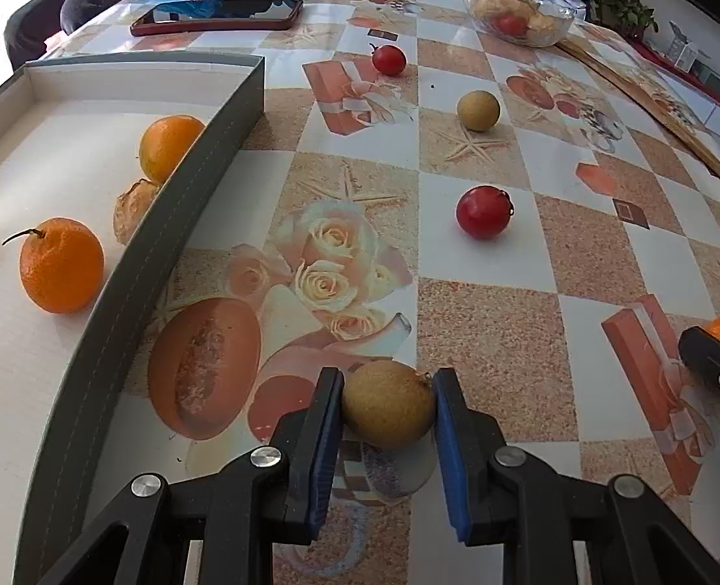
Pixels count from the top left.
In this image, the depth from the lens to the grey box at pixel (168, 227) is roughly 134 mm.
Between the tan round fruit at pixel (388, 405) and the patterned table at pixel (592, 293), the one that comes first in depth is the tan round fruit.
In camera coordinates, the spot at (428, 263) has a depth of 164 mm.
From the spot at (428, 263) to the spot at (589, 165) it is 154 mm.
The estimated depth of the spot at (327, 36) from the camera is 280 mm.
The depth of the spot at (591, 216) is 195 mm.
